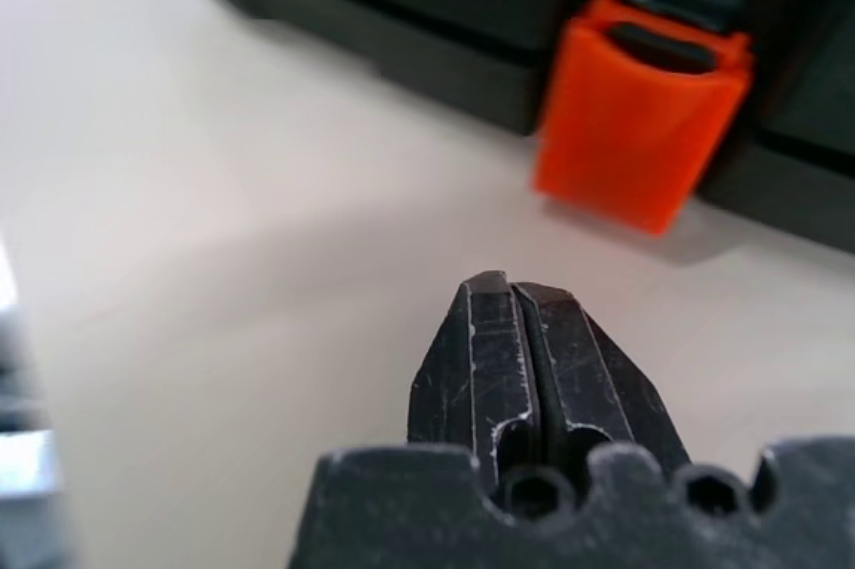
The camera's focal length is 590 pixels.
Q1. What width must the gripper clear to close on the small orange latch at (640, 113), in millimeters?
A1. 28 mm

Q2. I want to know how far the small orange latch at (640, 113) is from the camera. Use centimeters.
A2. 9.3 cm

